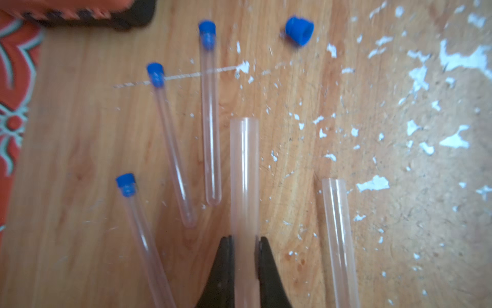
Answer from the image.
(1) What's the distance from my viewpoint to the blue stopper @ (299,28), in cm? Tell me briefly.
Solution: 13.6 cm, roughly.
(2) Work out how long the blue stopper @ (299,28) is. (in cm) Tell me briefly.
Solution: Best guess, 2.2 cm.
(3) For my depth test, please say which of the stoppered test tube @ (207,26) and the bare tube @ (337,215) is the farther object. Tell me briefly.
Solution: It's the stoppered test tube.
